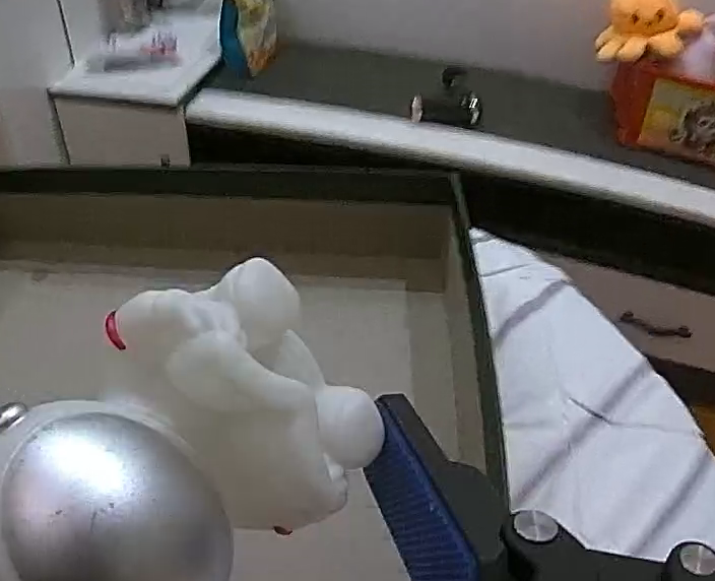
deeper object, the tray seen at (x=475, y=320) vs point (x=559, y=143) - Point (x=559, y=143).
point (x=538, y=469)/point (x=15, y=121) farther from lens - Point (x=15, y=121).
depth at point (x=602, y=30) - 1134 millimetres.
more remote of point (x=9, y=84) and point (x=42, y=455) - Point (x=9, y=84).
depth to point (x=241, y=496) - 93 millimetres.
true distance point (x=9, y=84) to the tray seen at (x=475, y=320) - 1065 millimetres.
